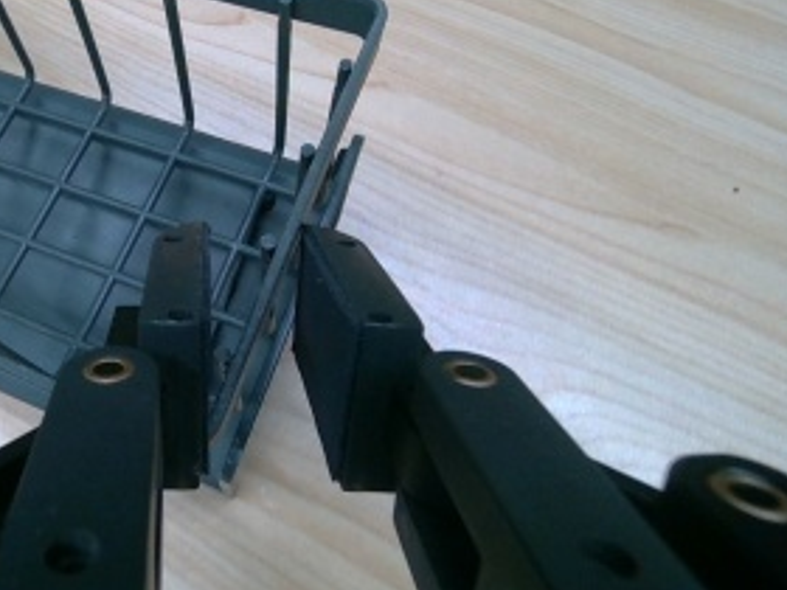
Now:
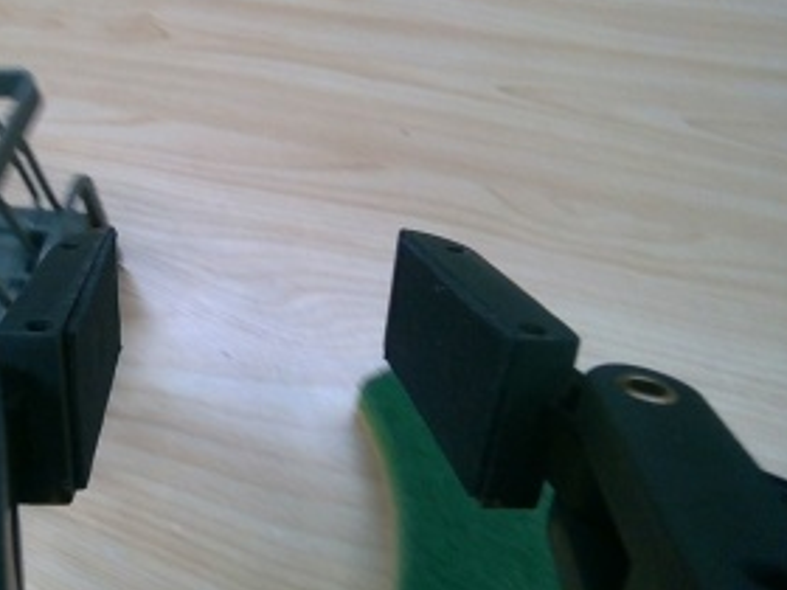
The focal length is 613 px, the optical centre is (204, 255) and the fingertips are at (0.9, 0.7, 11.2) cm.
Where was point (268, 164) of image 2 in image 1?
[537, 191]
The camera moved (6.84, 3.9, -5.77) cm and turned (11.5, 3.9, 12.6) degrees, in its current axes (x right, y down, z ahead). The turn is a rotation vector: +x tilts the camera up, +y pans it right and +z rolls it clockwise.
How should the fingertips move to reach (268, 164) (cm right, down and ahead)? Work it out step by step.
Match in image 1: (537, 191)
Lens distortion: small
Corrected for the turn = (537, 191) rotated by (-11.5, -3.9, -12.6) degrees = (474, 250)
Shift in x = 474 - 268 = 206 px
Pixels from centre = 474 - 204 = 270 px
Depth = (focal length · move right - pixels from centre · move ahead) / shift = (613 · 6.84 - 270 · (-5.77)) / 206 = (4192.92 - (-1557.9)) / 206 = 5750.82 / 206 = 27.9 cm
Right of the camera = (x - centre x) · depth / focal length = (268 - 204) · 27.9 / 613 = 2.9 cm
Down from the camera = (y - centre y) · depth / focal length = (164 - 255) · 27.9 / 613 = -4.1 cm
Offset = (right, down, depth) - fingertips = (2.9, -4.1, 27.9) - (0.9, 0.7, 11.2) = (2.0, -4.8, 16.7) cm
Between the fingers? no
